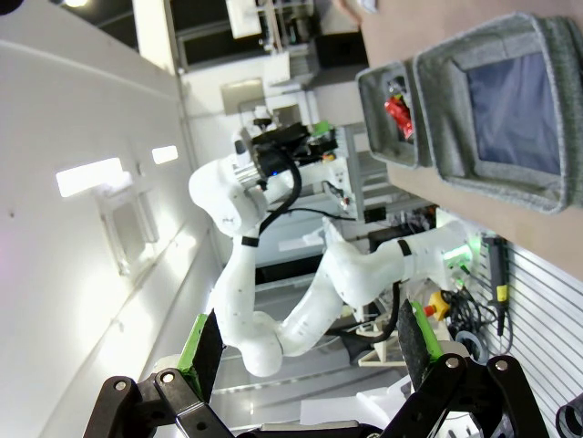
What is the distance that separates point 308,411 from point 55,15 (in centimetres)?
307.5

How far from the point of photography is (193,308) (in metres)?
3.907

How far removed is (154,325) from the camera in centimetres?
279.7

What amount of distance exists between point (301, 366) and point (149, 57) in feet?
17.560

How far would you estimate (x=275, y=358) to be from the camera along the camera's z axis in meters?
0.765

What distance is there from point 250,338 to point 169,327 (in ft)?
8.829

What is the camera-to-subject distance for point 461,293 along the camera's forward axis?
876 millimetres

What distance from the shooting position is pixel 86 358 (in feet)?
5.672

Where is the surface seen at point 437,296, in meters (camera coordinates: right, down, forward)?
(0.483, 0.225, 1.010)

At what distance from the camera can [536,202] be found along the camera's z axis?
0.313m

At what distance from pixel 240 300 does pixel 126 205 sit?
2.507m

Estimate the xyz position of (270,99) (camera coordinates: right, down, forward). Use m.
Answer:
(-0.361, -2.262, 5.602)

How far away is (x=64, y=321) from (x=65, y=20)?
228.1 cm

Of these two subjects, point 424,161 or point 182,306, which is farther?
point 182,306

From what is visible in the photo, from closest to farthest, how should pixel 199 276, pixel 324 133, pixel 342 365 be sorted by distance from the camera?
1. pixel 324 133
2. pixel 342 365
3. pixel 199 276

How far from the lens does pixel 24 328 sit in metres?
1.264

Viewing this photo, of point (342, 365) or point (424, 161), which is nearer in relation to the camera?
point (424, 161)

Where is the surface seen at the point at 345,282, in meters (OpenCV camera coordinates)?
(0.134, 0.133, 0.797)

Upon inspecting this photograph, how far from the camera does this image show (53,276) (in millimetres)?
1625

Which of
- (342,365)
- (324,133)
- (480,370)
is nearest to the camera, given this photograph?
(480,370)

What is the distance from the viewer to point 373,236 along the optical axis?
2926 millimetres

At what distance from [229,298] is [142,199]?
283.7 centimetres

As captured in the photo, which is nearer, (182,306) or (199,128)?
(182,306)
